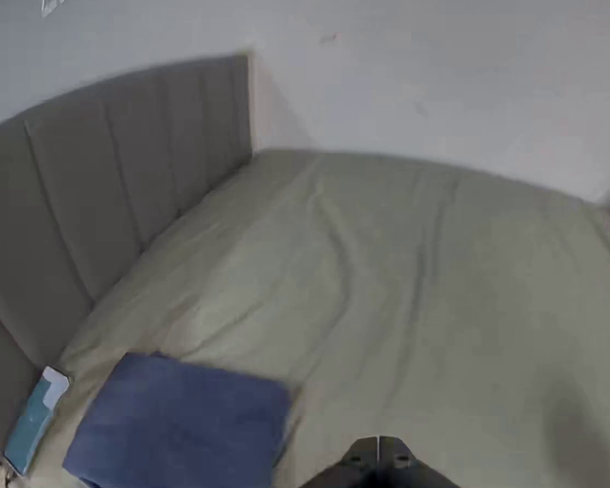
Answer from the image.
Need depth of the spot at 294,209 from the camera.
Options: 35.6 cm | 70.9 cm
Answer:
70.9 cm
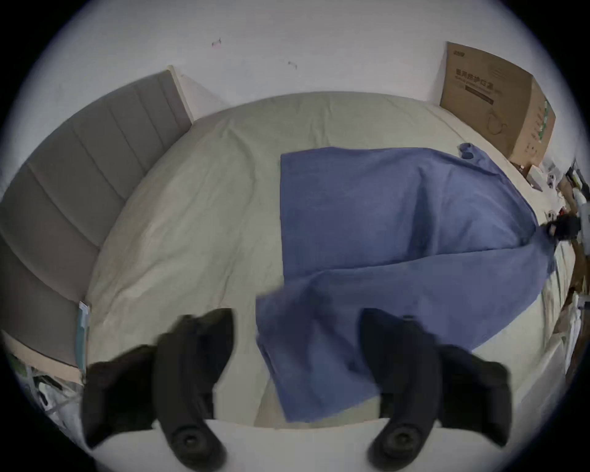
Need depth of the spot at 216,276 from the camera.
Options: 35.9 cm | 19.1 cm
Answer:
19.1 cm
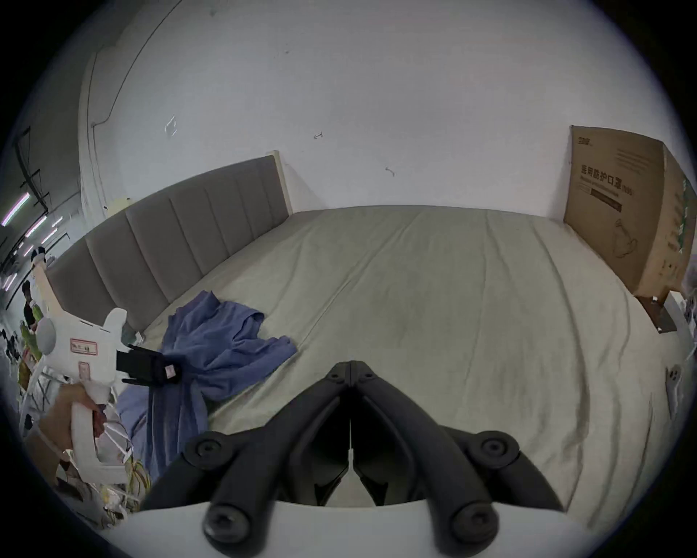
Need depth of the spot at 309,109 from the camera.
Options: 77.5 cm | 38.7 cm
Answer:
77.5 cm
